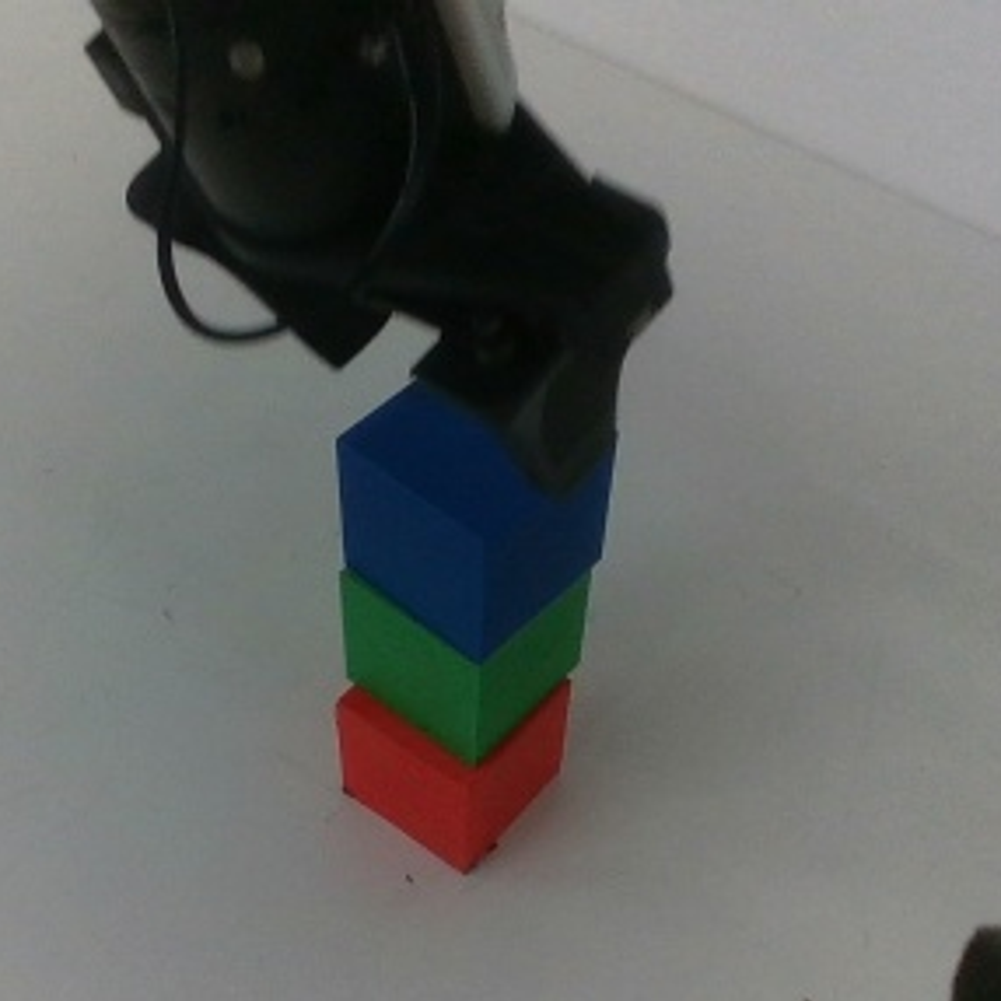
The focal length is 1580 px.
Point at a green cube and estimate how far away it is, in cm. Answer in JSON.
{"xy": [467, 701], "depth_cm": 41.4}
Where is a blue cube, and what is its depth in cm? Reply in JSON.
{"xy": [467, 544], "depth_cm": 36.6}
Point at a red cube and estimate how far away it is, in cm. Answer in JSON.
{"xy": [453, 803], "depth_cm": 45.1}
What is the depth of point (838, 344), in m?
0.615
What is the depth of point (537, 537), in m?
0.376
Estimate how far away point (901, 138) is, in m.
0.642
